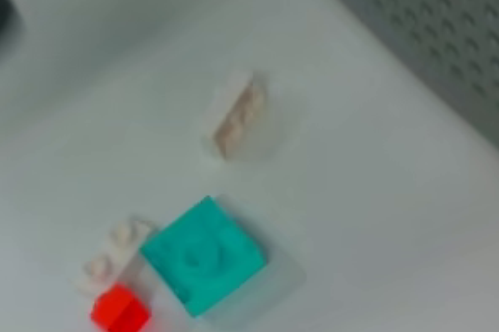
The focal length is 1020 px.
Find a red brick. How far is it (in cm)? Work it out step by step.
Location: (120, 315)
Opposite edges: (103, 331), (137, 297)
Span in pixels = sqrt((137 - 103)^2 + (331 - 297)^2) = 48 px
Actual span: about 1.6 cm
Distance from the camera = focal length * actual span / span in pixels = 1020 * 1.6 / 48 = 34.0 cm
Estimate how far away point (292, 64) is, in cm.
39.1
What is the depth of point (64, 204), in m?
0.397
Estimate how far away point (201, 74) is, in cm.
40.7
